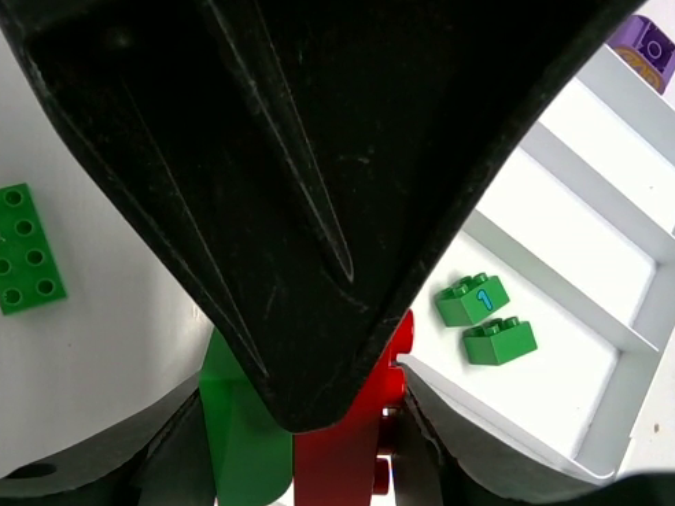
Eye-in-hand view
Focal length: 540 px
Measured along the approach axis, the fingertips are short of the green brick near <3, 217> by 13 centimetres.
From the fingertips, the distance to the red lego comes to 3 centimetres.
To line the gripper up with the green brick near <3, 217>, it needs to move 16 centimetres left.
